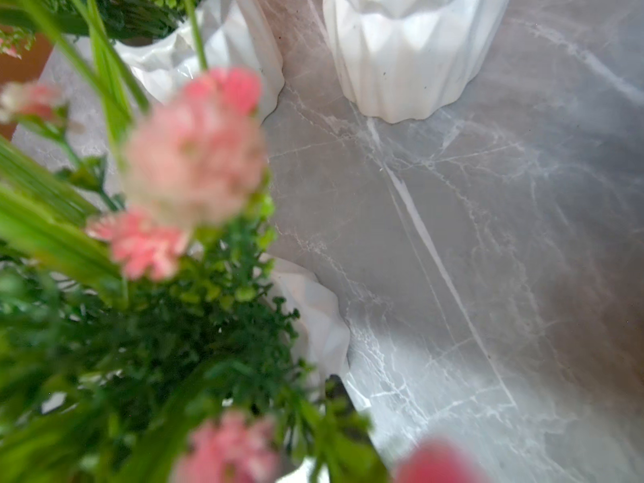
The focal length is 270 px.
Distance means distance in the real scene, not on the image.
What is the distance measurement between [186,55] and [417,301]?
0.608ft

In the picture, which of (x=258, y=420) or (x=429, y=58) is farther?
(x=429, y=58)

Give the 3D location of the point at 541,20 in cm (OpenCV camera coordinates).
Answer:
(13.1, -12.4, 17.3)

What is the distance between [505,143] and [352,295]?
0.121 meters

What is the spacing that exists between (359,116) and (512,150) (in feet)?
0.301

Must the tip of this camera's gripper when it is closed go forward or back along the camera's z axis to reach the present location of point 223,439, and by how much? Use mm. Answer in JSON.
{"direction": "back", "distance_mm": 41}

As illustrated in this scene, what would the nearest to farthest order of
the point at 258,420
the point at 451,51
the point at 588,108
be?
the point at 258,420 → the point at 451,51 → the point at 588,108

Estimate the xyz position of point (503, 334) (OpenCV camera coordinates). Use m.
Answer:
(0.092, 0.044, 0.150)

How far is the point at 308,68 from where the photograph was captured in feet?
0.666

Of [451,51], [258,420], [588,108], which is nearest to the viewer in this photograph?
[258,420]

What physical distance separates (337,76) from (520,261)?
0.160 metres

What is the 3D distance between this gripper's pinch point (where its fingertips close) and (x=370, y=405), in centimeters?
7.9

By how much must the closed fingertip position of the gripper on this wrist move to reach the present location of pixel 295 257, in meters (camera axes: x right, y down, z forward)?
(-0.010, -0.039, 0.084)

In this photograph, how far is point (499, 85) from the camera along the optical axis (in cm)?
17.2

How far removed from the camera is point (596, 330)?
143 mm

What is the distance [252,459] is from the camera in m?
0.056

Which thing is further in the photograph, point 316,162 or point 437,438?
point 316,162

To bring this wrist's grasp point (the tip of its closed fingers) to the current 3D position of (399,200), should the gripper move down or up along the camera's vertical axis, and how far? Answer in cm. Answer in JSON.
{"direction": "up", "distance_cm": 7.3}

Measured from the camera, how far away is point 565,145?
15.9 cm

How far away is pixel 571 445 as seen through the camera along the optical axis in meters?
0.138

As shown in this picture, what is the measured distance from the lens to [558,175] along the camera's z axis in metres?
0.157

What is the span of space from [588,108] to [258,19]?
0.194m

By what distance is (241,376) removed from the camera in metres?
0.074

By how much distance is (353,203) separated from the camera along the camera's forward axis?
0.584ft

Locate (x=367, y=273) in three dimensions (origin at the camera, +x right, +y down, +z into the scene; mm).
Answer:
(27, 18, 169)

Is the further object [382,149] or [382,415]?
[382,149]
